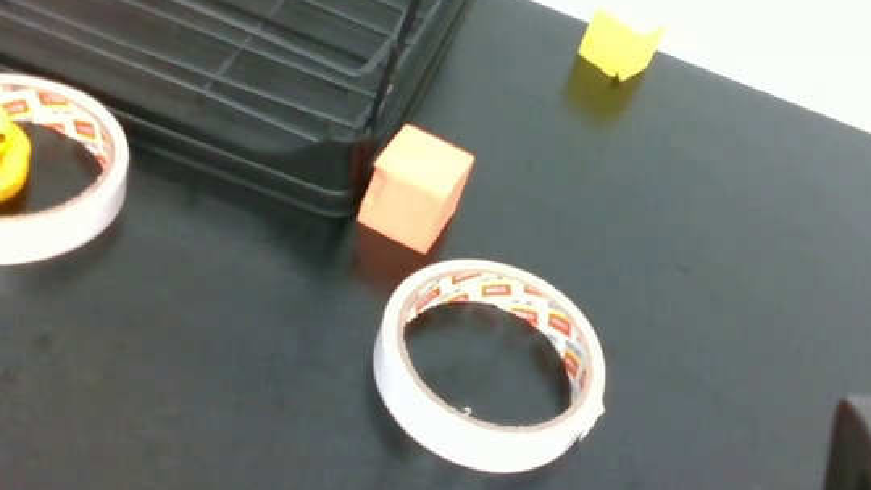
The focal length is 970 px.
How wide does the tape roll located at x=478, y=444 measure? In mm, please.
Just about 94 mm.
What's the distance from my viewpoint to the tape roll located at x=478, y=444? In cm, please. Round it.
The depth is 37 cm.
